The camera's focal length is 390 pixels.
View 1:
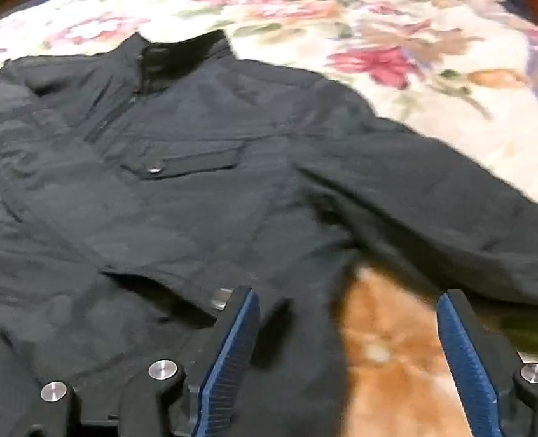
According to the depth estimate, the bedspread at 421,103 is 425 millimeters from the camera.
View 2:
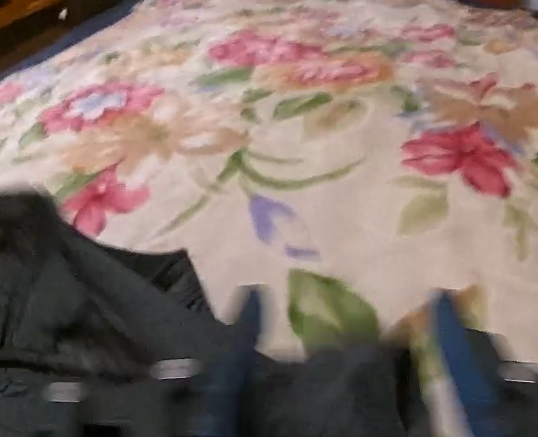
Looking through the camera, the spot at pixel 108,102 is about 552 millimeters away.
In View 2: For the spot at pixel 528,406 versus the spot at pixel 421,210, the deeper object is the spot at pixel 421,210.
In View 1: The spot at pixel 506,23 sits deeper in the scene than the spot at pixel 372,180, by 324 millimeters.
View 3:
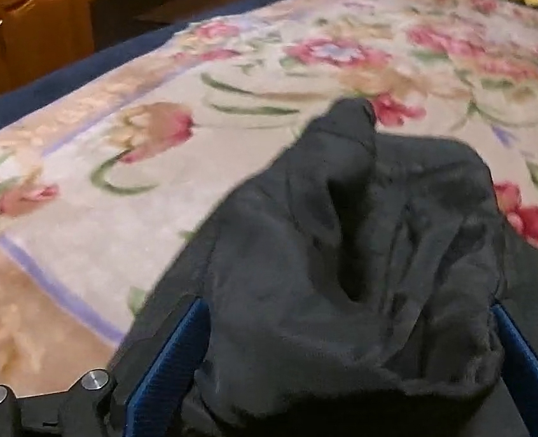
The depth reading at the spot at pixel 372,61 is 694 millimeters.
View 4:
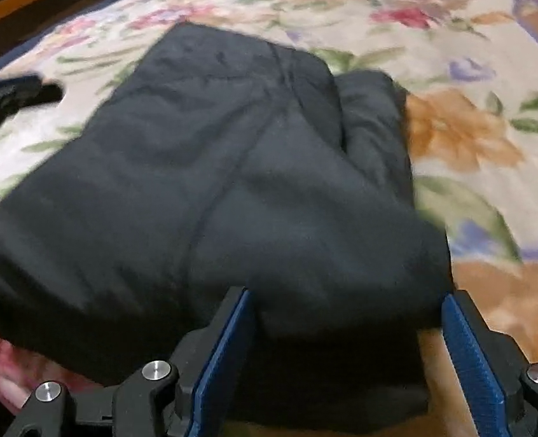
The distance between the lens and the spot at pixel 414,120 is 360 millimeters.
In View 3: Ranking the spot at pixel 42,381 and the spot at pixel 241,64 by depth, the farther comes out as the spot at pixel 241,64.
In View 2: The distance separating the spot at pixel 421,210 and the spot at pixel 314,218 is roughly 94 millimeters.
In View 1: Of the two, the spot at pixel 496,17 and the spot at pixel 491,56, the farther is the spot at pixel 496,17.
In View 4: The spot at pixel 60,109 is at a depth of 488 millimeters.
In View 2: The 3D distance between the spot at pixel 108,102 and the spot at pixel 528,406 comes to 616 millimeters.
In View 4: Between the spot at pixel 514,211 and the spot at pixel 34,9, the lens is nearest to the spot at pixel 514,211.
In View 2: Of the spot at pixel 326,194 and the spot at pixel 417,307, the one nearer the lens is the spot at pixel 417,307.
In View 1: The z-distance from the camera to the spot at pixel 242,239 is 261 millimeters.
